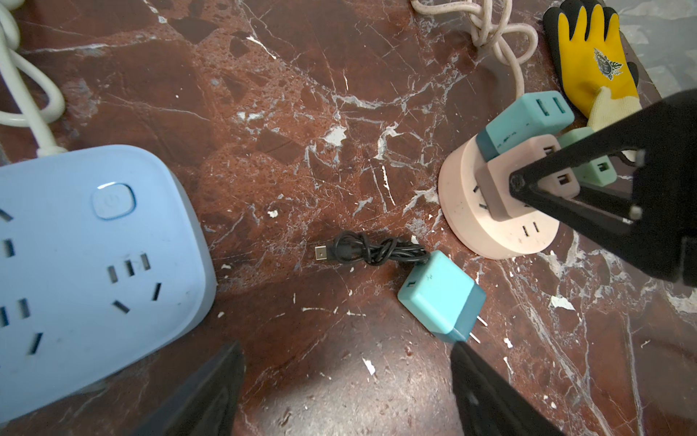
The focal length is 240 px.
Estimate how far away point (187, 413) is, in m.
0.063
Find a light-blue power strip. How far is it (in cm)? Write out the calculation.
Pixel: (94, 264)
Edges: (108, 145), (108, 375)
Size in pixels = 375 - 145 = 230 px
Actual size ≈ 9.9 cm
Distance from the camera = focal length × actual size / size in pixels = 240 × 9.9 / 230 = 10.3 cm
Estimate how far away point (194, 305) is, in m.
0.115
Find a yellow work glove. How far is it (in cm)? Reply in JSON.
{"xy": [591, 64], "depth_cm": 29.3}
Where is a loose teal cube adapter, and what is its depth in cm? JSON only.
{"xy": [441, 295], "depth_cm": 15.8}
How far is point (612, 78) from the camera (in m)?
0.299
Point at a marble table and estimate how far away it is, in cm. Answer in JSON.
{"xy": [301, 112], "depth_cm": 19.3}
